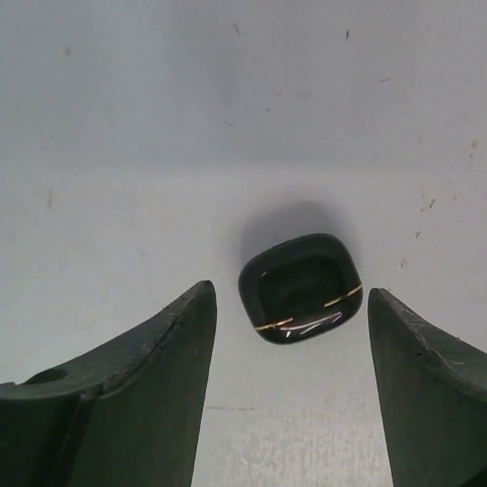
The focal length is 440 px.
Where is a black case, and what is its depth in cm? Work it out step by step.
Location: (301, 287)
Endpoints: (247, 311), (354, 266)
Size in the image = sqrt((354 - 247)^2 + (311 - 266)^2) = 116 px
Real size: about 5.1 cm
Depth = focal length * real size / size in the image = 440 * 5.1 / 116 = 19.3 cm
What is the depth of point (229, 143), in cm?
20.1
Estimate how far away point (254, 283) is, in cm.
19.1
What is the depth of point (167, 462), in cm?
10.5
